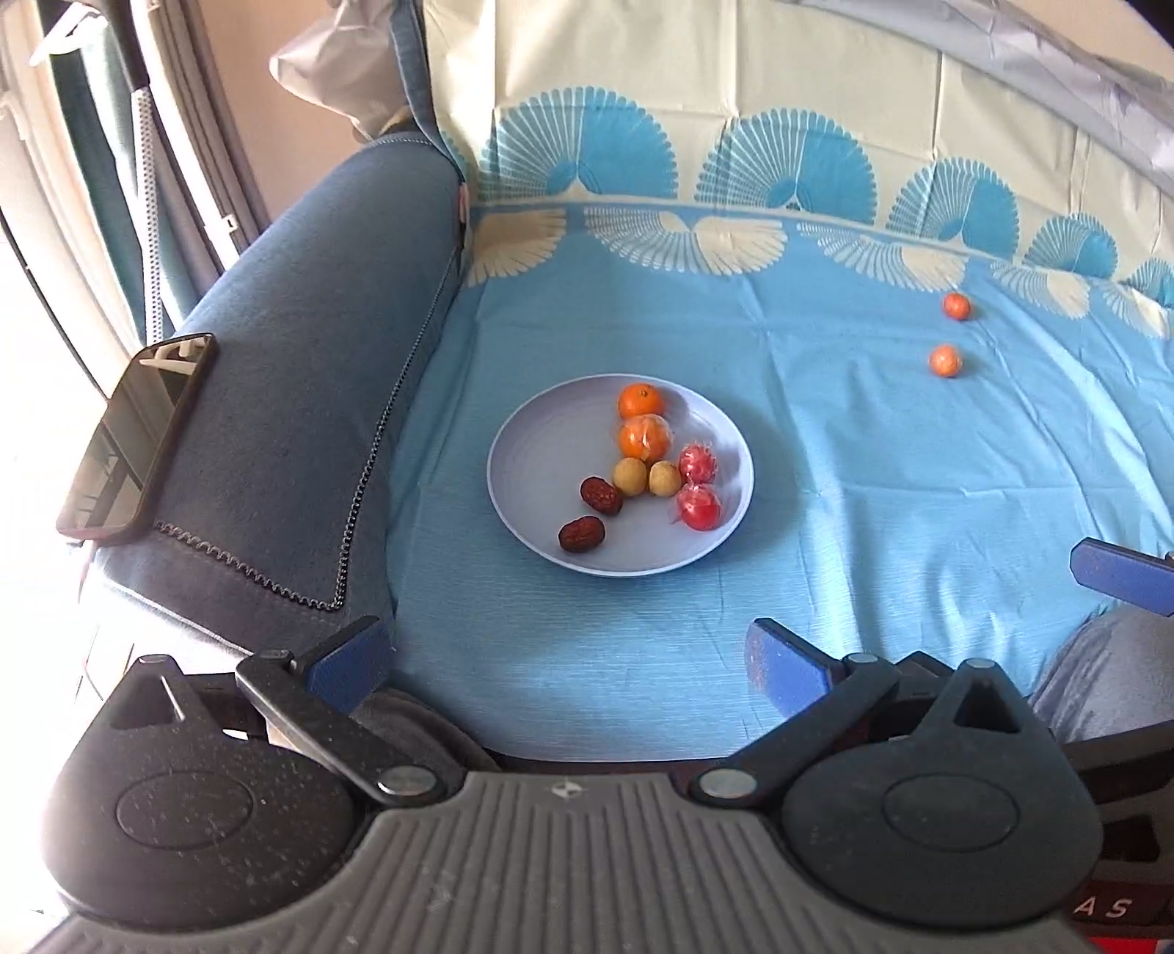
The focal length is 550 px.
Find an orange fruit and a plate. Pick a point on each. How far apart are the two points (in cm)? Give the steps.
Orange fruit: pixel (637, 398), depth ≈ 44.6 cm
Plate: pixel (556, 442), depth ≈ 44.6 cm
Gap in the image plane ≈ 7.6 cm
Depth gap = 44.6 - 44.6 = 0.0 cm
Distance = √(gap in the image plane² + depth gap²) = √(7.6² + 0.0²) = 7.6 cm
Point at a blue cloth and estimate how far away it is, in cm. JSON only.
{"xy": [919, 511], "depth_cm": 38.6}
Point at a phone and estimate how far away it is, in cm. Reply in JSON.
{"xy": [128, 455], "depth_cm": 24.4}
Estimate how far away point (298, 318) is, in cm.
35.7
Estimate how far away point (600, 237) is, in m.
0.67
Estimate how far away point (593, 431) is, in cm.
45.2
